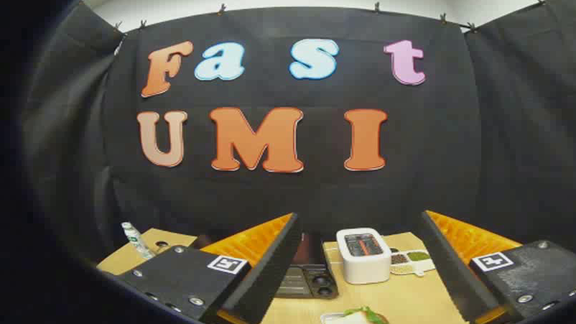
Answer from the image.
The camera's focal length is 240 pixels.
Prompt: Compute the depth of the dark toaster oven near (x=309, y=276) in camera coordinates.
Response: 45.6 cm

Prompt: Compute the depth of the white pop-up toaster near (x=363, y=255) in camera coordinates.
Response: 52.2 cm

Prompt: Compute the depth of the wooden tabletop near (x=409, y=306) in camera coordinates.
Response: 38.5 cm

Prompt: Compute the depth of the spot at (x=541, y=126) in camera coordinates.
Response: 50.3 cm

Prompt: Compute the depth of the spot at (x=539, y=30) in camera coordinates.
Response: 37.7 cm

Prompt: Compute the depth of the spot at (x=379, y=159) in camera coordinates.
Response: 86.7 cm

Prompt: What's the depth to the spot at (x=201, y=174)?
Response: 94.7 cm

